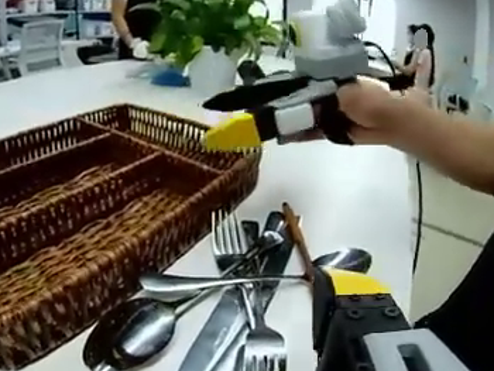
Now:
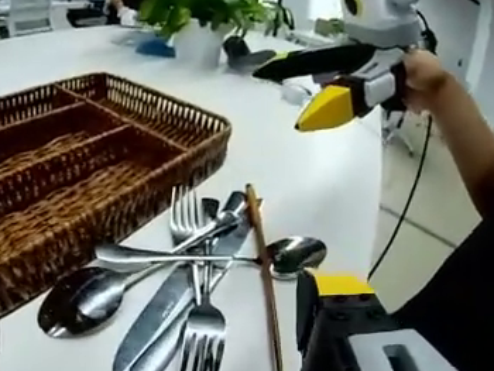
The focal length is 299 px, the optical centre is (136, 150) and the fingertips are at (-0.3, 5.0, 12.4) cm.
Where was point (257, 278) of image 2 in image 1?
[306, 295]
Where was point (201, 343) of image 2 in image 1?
[262, 366]
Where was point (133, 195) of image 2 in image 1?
[175, 222]
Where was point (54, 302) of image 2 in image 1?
[99, 338]
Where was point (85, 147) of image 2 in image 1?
[118, 177]
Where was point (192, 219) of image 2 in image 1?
[235, 242]
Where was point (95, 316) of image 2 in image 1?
[146, 349]
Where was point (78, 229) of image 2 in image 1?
[122, 260]
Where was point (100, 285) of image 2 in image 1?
[149, 316]
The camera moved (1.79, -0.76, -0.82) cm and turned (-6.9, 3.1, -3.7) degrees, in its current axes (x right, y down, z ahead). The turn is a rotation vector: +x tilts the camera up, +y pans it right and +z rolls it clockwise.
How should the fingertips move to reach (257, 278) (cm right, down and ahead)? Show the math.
Match in image 1: (306, 295)
Lens distortion: too large to triangulate
Depth by eye: about 21.6 cm
Right of the camera: about 9.9 cm
Down from the camera: about 10.6 cm
Offset = (right, down, depth) - fingertips = (9.9, 10.6, 21.6) - (-0.3, 5.0, 12.4) = (10.2, 5.6, 9.2) cm
Between the fingers? no
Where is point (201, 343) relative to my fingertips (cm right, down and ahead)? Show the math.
Match in image 1: (262, 366)
Lens distortion: too large to triangulate
Depth by eye: about 15.5 cm
Right of the camera: about 4.0 cm
Down from the camera: about 12.1 cm
Offset = (right, down, depth) - fingertips = (4.0, 12.1, 15.5) - (-0.3, 5.0, 12.4) = (4.3, 7.1, 3.1) cm
Between the fingers? no
